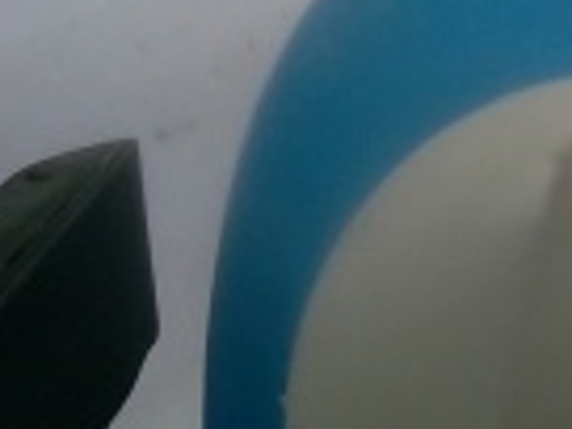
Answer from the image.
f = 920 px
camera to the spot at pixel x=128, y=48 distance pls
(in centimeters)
23.6 centimetres.
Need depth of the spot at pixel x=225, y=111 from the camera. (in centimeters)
23.3 centimetres.
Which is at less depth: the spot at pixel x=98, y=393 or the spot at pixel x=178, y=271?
The spot at pixel x=98, y=393.
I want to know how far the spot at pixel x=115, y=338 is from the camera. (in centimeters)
9.7 centimetres.
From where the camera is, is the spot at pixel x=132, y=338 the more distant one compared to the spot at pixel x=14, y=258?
Yep.
